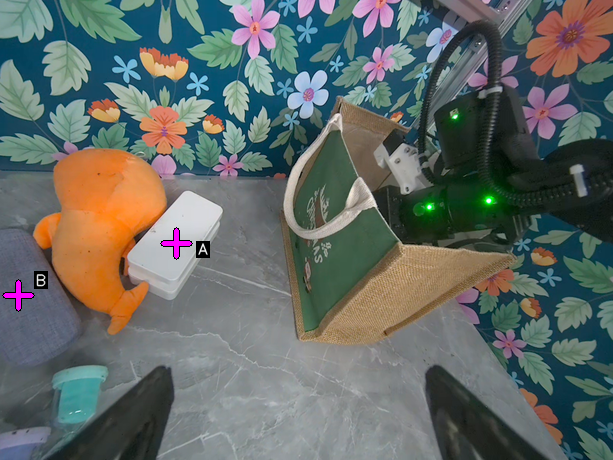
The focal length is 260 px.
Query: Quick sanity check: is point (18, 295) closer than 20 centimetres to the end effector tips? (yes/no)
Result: no
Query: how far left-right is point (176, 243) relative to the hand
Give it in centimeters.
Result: 16.9 centimetres to the left
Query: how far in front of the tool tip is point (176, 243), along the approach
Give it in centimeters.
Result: roughly 23.9 centimetres
